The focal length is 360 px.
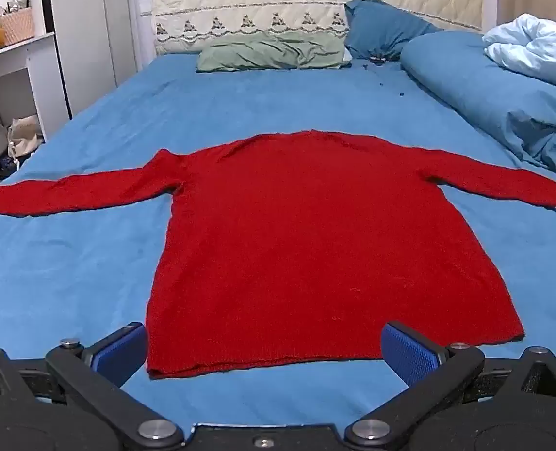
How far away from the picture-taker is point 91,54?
1240 millimetres

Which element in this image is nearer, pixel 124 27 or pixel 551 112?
pixel 551 112

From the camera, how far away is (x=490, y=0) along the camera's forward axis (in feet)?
4.505

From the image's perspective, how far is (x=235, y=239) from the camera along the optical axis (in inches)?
16.89

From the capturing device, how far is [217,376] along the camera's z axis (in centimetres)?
29.3

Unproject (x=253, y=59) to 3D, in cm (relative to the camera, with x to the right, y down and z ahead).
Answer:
(-9.2, -66.9, 132.7)

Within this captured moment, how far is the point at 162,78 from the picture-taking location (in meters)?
1.225

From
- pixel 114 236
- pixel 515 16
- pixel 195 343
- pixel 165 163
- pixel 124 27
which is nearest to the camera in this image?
pixel 195 343

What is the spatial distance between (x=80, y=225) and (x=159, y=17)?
5.074 feet

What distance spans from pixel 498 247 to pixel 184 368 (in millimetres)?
460

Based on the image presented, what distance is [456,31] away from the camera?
110.2 cm

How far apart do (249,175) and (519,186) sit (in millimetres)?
521

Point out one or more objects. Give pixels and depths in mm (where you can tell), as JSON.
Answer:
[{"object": "pale blue blanket", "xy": [554, 52]}, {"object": "red knit sweater", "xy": [317, 241], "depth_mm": 431}, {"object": "blue bed sheet", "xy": [73, 256], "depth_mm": 427}, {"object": "rolled blue duvet", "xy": [525, 111], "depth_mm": 645}]

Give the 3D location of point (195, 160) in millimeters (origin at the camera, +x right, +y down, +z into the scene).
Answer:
(-144, -115, 610)

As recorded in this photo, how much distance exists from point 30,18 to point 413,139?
134.1 cm

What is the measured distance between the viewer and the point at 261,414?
26.7 centimetres

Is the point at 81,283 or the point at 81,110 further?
the point at 81,110

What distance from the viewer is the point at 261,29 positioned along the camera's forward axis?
62.13 inches
